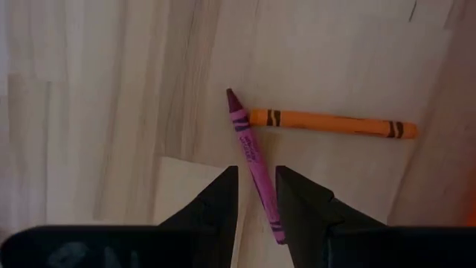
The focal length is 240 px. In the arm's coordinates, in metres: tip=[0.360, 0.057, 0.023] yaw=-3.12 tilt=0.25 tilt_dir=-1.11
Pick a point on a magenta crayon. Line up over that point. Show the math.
Magenta crayon: at (256, 164)
Where the gripper would land: (262, 166)
Error right in the image ≈ -0.003 m
Error up in the image ≈ 0.001 m
Image right, in the arm's axes = (cos(yaw), sin(yaw)) = (cos(-3.12), sin(-3.12)) = (-1.000, -0.022)
Image up, in the arm's axes = (-sin(yaw), cos(yaw)) = (0.022, -1.000)
Move = error right * image right + error up * image up = -0.003 * (-1.000, -0.022) + 0.001 * (0.022, -1.000) = (0.003, -0.001) m
Goal = tip + move = (0.360, 0.057) + (0.003, -0.001) = (0.363, 0.056) m
Distance to move = sqrt(0.003^2 + (-0.001)^2) = 0.003 m
Lined up before the move (within 0.02 m)? 0.003 < 0.02, so yes
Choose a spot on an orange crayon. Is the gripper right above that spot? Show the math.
Orange crayon: at (384, 129)
Where the gripper would land: (262, 166)
Error right in the image ≈ 0.061 m
Error up in the image ≈ 0.021 m
Image right, in the arm's axes = (cos(yaw), sin(yaw)) = (cos(-3.12), sin(-3.12)) = (-1.000, -0.022)
Image up, in the arm's axes = (-sin(yaw), cos(yaw)) = (0.022, -1.000)
Move = error right * image right + error up * image up = 0.061 * (-1.000, -0.022) + 0.021 * (0.022, -1.000) = (-0.061, -0.022) m
Goal = tip + move = (0.360, 0.057) + (-0.061, -0.022) = (0.299, 0.035) m
Distance to move = sqrt((-0.061)^2 + (-0.022)^2) = 0.065 m
Lined up (within 0.02 m)? 0.065 >= 0.02, so no
